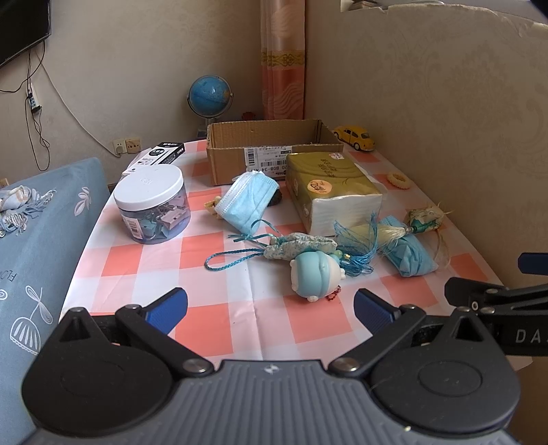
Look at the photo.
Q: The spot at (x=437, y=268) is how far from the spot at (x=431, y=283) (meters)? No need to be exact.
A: 0.03 m
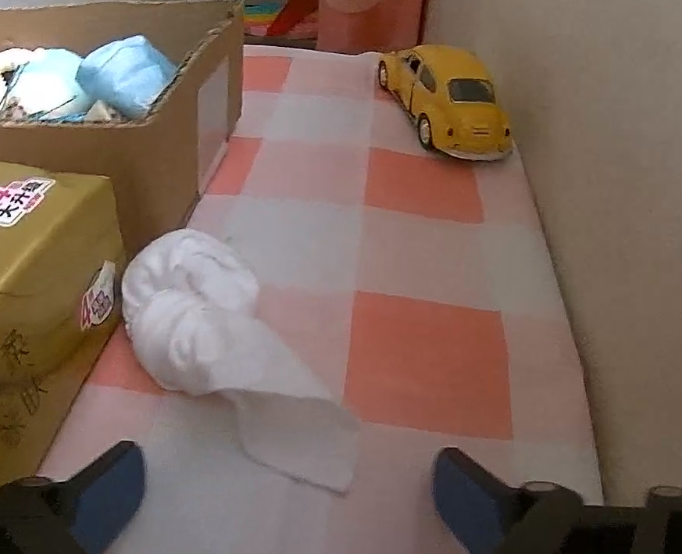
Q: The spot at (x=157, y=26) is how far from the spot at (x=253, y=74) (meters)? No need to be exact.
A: 0.09 m
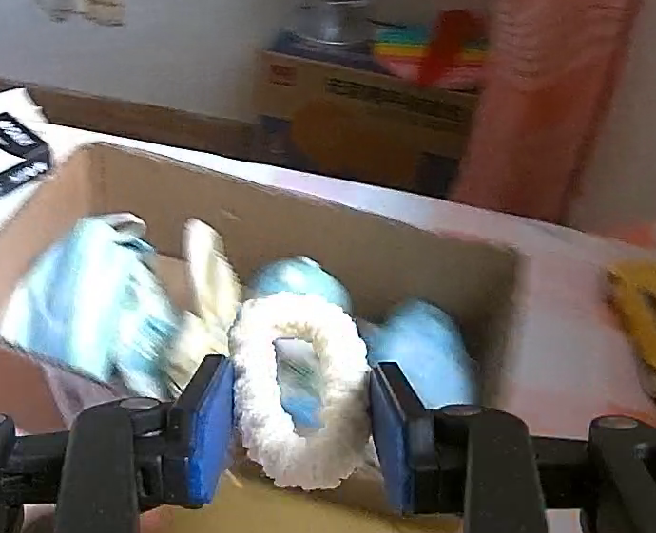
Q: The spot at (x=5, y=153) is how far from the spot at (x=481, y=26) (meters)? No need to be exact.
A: 0.92 m
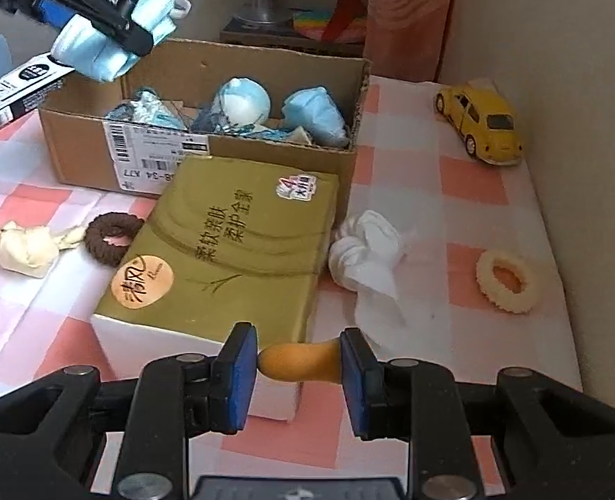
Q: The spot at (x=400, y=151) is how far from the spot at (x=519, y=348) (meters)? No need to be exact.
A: 0.21 m
